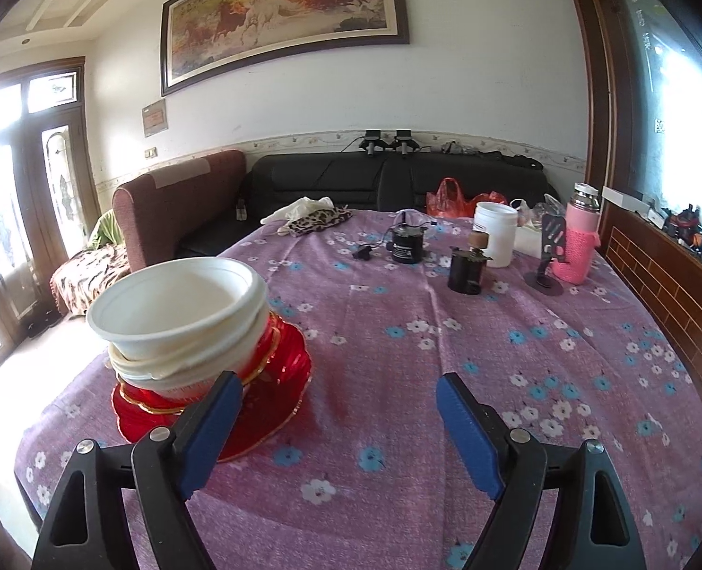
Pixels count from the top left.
In terms of distance to the camera, between the purple floral tablecloth at 438,348 and the surface at 209,358 the larger belongs to the purple floral tablecloth at 438,348.
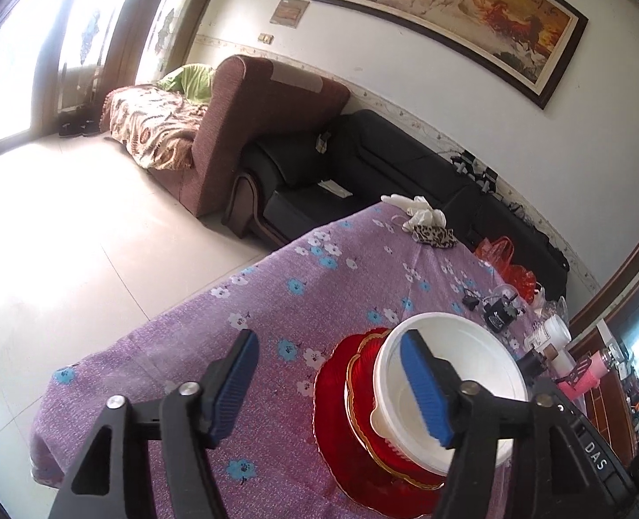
In terms of distance to the camera, between the surface at 480,115 and the wider red plate at 340,445 the larger belongs to the surface at 480,115.
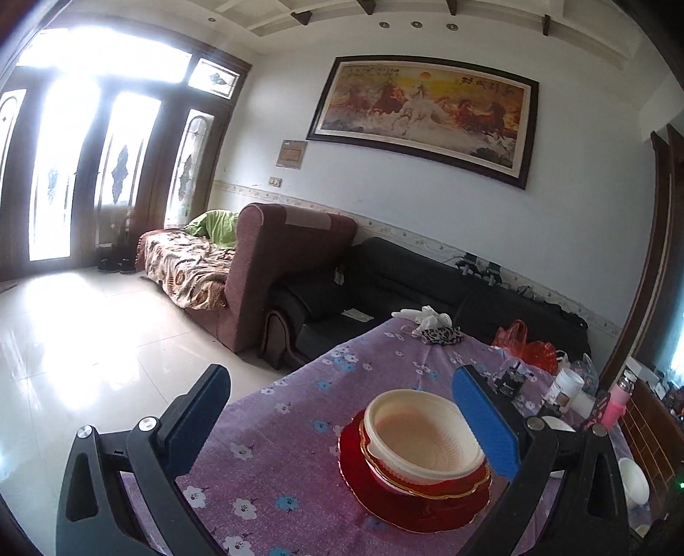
In terms of distance to the camera, between the framed horse painting at 421,114 and the surface at 258,148 the larger belongs to the surface at 258,148.
